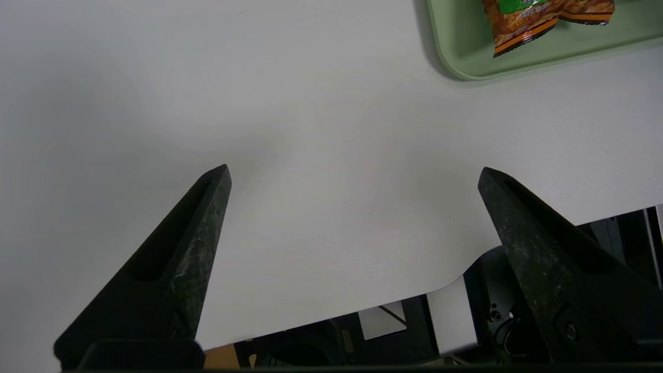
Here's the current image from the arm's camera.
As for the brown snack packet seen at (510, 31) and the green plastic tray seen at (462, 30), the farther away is the green plastic tray.
